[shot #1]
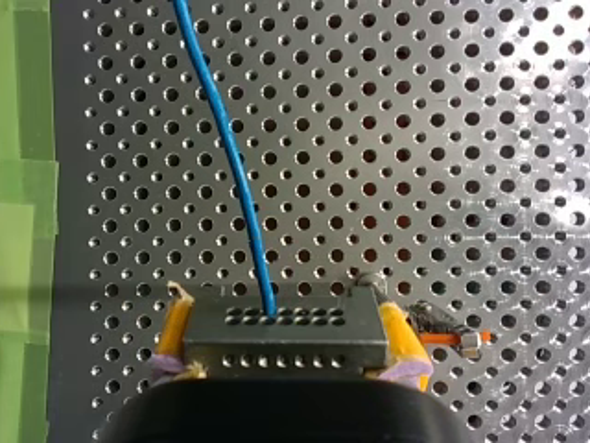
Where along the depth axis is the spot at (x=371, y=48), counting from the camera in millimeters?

338 mm

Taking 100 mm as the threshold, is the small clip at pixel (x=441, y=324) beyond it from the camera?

yes

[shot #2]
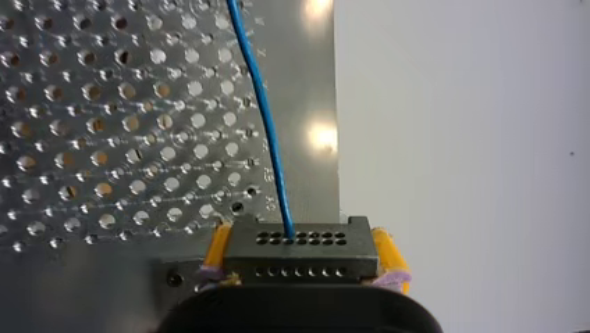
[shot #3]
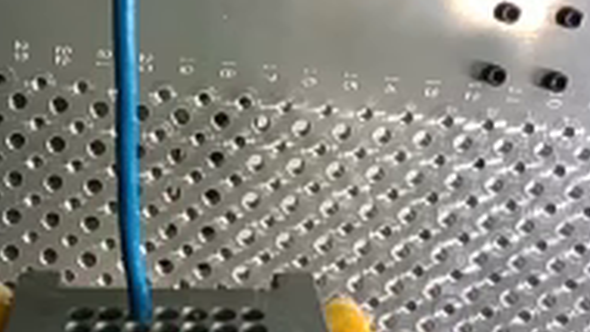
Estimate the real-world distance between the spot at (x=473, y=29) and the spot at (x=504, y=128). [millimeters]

53 mm

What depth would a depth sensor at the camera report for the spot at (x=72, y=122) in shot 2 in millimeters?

249 mm

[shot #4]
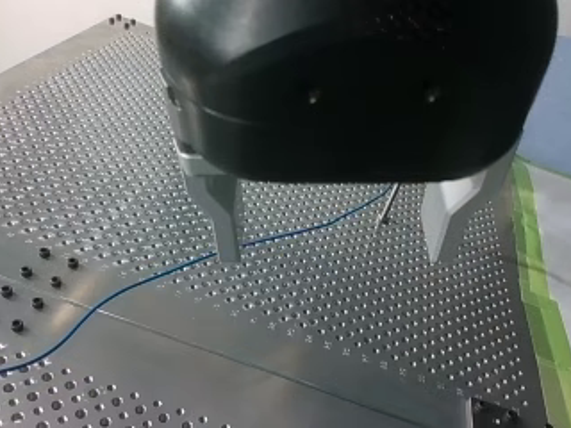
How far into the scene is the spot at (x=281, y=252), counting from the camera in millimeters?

642 mm

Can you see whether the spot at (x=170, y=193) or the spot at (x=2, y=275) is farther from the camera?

the spot at (x=170, y=193)

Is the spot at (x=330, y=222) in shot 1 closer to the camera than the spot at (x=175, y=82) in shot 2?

no

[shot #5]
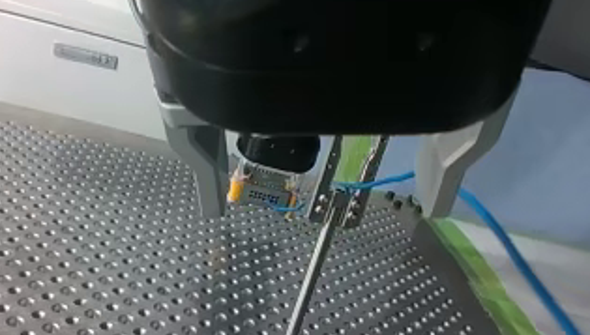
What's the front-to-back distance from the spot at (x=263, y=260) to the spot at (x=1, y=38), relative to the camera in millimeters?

570 mm

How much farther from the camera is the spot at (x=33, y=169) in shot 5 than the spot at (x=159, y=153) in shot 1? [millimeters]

177 mm

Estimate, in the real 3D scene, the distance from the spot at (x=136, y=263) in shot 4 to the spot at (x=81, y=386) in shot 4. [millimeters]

155 mm

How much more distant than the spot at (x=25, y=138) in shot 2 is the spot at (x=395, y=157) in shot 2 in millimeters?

85 mm

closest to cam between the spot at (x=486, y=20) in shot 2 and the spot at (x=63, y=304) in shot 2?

the spot at (x=63, y=304) in shot 2

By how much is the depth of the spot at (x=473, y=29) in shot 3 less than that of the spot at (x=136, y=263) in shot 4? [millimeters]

104 mm

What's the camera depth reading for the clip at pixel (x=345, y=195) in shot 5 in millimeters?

316 mm

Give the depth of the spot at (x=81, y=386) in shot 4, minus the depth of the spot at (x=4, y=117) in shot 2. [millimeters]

200 mm

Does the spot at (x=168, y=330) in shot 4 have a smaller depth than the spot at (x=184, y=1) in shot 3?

no

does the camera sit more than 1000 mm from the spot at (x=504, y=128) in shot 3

no

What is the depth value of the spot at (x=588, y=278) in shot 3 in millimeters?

512 mm

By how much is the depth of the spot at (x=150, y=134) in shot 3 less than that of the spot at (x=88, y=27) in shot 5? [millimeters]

616 mm

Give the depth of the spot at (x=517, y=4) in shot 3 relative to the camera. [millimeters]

464 mm

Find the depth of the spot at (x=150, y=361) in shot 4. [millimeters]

475 mm

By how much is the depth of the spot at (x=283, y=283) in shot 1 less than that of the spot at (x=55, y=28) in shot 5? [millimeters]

724 mm

